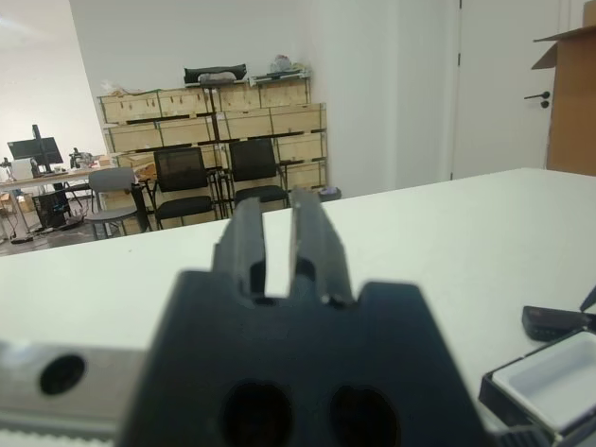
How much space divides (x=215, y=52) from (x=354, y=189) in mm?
1985

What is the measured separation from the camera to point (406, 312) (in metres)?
0.06

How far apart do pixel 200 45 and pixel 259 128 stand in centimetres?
99.4

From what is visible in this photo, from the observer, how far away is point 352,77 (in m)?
2.63

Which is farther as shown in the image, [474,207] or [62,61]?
[62,61]

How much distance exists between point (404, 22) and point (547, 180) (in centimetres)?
246.3

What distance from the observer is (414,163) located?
2875mm

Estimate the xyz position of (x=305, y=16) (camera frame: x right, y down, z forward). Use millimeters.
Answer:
(68, -2037, 2757)

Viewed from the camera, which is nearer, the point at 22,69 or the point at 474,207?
the point at 474,207

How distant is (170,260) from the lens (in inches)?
18.34

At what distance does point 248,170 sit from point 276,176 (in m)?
0.33

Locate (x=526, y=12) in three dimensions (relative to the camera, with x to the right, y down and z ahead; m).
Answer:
(1.497, -1.383, 1.848)

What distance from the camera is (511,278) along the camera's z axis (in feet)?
1.09

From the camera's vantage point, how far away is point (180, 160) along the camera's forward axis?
2.52 metres

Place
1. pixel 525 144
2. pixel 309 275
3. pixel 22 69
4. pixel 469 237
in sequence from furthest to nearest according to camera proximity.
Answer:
pixel 22 69, pixel 525 144, pixel 469 237, pixel 309 275

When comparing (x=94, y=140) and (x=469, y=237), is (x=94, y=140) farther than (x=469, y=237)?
Yes

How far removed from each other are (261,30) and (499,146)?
7.949ft

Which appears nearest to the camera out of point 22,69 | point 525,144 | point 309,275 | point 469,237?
point 309,275

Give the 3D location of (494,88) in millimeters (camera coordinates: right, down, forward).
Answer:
(1538, -1063, 2274)

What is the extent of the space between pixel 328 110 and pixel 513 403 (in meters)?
2.82

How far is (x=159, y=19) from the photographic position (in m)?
2.58

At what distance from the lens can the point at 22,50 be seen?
3.52 metres

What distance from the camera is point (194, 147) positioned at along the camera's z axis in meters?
2.55
